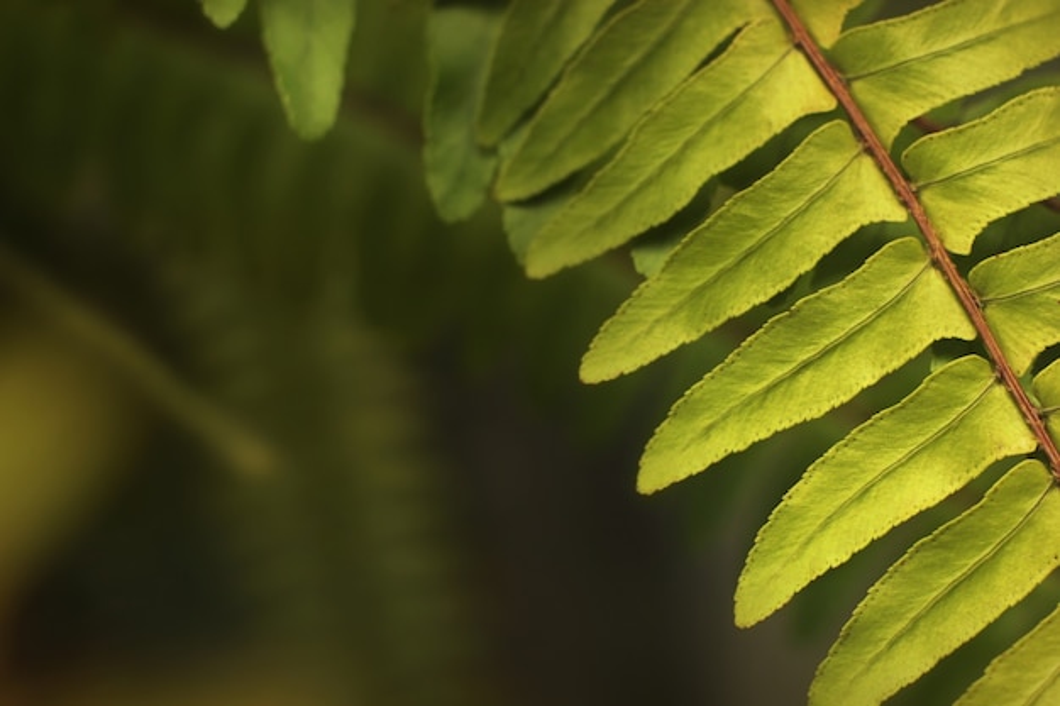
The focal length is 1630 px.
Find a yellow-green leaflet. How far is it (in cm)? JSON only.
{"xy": [806, 361], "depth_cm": 17.9}
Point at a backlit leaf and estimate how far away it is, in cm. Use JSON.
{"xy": [747, 251], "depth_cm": 18.1}
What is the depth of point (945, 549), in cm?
17.4
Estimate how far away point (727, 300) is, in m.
0.181
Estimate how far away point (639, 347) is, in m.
0.183
